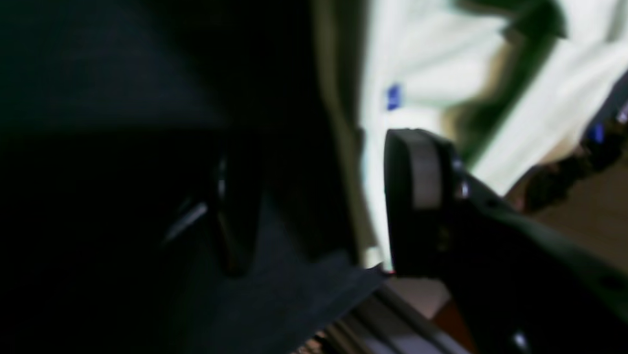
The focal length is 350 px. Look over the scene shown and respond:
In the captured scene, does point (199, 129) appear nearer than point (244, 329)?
Yes

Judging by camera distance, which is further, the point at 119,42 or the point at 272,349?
the point at 272,349

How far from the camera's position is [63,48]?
0.10 meters

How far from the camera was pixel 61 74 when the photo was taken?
9.7cm

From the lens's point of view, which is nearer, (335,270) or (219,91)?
(219,91)

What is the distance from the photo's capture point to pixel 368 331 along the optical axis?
0.997 feet

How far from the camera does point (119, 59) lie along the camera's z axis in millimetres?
103

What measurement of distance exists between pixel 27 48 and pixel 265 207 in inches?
3.66

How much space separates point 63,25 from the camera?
0.305ft

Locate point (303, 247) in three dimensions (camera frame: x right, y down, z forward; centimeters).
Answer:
(-0.5, 3.5, 17.6)

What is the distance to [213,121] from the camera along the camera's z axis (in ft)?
0.41

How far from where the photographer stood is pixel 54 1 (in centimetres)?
9.0

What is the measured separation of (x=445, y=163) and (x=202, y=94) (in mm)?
82

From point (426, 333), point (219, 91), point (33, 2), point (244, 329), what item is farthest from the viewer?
point (426, 333)

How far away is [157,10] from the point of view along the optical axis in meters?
0.10

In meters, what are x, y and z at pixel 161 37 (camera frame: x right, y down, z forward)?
(-0.045, -0.042, 0.106)

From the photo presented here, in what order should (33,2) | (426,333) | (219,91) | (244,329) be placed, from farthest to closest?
1. (426,333)
2. (244,329)
3. (219,91)
4. (33,2)

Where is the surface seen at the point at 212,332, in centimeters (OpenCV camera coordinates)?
(-4.7, 7.2, 16.7)

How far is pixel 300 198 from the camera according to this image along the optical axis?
0.532 feet

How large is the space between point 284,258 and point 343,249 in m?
0.04

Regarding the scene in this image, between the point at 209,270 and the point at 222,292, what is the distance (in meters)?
0.02

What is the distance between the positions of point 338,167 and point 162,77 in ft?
0.28

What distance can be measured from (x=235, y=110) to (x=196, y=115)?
0.54 inches
